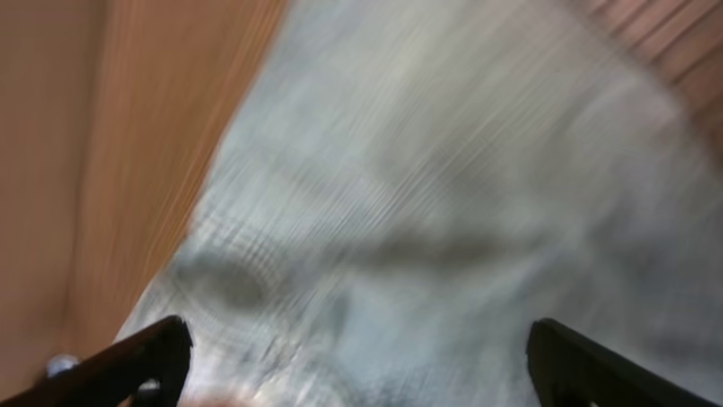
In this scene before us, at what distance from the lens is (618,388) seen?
63 millimetres

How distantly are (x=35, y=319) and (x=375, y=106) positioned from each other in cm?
71.6

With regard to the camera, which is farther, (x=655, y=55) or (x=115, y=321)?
(x=115, y=321)

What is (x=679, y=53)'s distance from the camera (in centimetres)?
12.3

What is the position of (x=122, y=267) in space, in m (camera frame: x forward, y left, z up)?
(0.439, 0.285, -0.079)

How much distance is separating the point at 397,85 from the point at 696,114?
4.29 inches

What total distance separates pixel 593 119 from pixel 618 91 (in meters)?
0.012

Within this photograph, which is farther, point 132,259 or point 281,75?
point 132,259

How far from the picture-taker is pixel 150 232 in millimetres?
372

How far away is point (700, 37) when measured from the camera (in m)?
0.120

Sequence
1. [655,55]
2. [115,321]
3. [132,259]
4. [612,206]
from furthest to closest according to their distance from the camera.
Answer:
[115,321] → [132,259] → [612,206] → [655,55]

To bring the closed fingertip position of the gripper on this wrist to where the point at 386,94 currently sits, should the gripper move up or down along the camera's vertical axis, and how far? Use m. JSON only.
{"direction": "up", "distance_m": 0.084}

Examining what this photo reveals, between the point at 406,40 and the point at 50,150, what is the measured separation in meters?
0.396

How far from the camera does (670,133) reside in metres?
0.131

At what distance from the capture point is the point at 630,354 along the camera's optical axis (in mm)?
157

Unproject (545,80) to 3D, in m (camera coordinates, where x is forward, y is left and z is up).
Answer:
(0.148, -0.076, 0.049)

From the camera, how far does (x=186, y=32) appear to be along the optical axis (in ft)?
0.834

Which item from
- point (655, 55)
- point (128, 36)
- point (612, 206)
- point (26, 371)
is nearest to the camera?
point (655, 55)

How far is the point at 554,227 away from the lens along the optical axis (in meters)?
0.161

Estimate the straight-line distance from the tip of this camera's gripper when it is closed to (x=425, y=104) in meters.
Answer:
0.113

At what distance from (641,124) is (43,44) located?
40.2cm

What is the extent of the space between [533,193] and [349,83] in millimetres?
96

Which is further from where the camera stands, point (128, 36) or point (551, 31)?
point (128, 36)

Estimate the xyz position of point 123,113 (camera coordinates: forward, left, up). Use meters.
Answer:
(0.333, 0.215, 0.081)

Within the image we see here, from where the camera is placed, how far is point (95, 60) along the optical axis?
0.330 m

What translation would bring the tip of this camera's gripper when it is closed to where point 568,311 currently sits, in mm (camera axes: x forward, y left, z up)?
(75, -98, -16)

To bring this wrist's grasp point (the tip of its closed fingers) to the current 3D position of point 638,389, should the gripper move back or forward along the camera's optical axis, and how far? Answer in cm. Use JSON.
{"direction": "back", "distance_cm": 3.6}
